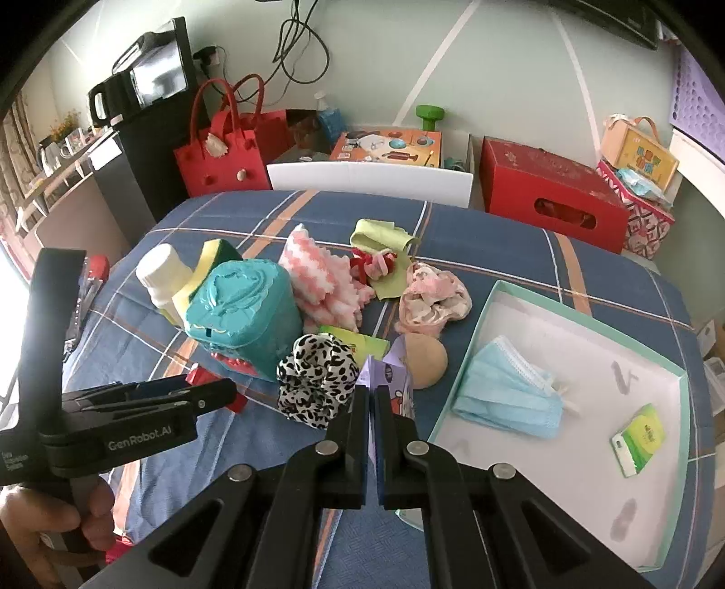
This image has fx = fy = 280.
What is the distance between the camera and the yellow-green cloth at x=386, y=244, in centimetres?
About 29.7 centimetres from the camera.
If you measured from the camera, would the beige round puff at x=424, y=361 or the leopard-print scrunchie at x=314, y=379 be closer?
The leopard-print scrunchie.
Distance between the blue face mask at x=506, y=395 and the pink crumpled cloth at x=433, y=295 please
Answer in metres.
The distance is about 0.107 metres.
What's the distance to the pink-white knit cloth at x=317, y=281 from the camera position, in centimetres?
Around 24.0 centimetres.
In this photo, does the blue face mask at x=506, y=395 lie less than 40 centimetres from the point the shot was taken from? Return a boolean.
True
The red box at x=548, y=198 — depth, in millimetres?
412 millimetres, roughly.
